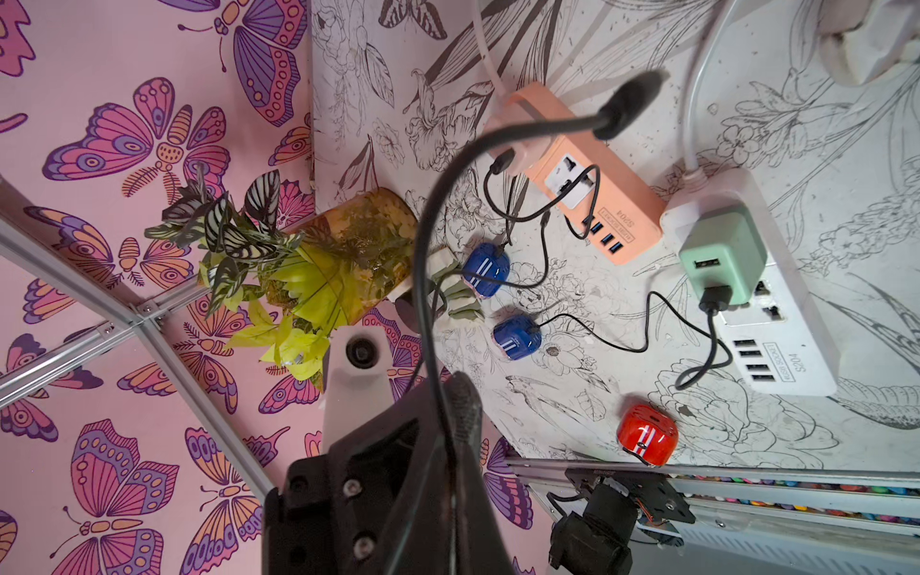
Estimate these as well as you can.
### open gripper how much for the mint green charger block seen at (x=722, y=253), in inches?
approx. 1.9 in

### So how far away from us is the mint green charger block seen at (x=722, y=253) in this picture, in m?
approx. 0.178 m

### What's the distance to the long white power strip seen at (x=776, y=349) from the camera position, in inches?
approx. 9.0 in

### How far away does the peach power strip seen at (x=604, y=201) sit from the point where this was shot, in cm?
approx. 25.5 cm

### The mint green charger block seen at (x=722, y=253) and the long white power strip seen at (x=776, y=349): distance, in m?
approx. 0.111 m

